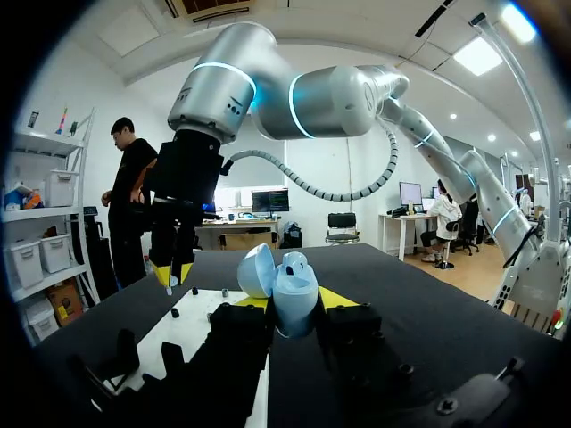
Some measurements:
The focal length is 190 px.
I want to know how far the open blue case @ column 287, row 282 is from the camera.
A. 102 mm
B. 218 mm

A

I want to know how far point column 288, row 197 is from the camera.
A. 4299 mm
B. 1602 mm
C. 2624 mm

C

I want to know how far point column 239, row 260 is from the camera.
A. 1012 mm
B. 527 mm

B

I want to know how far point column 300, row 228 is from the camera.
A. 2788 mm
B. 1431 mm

A

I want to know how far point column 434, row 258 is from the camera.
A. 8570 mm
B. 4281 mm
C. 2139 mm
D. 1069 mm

C

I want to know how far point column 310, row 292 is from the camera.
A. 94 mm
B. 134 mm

A

